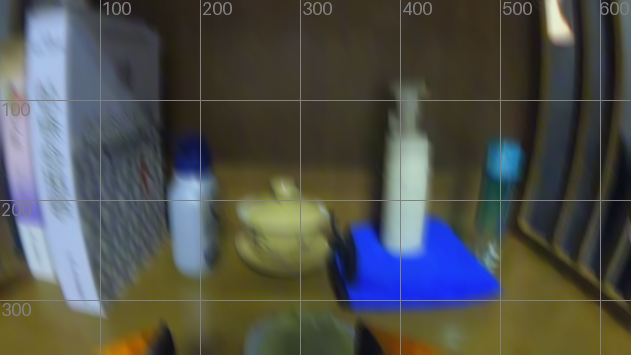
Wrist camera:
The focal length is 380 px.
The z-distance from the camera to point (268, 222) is 0.314 m.
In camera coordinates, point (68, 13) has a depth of 0.173 m.
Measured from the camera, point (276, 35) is 0.380 m away.
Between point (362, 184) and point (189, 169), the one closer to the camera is point (189, 169).
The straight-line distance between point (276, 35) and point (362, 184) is 0.208 m.
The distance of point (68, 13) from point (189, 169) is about 0.165 m.
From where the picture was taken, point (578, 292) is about 0.290 m away.
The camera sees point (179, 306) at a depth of 0.271 m.
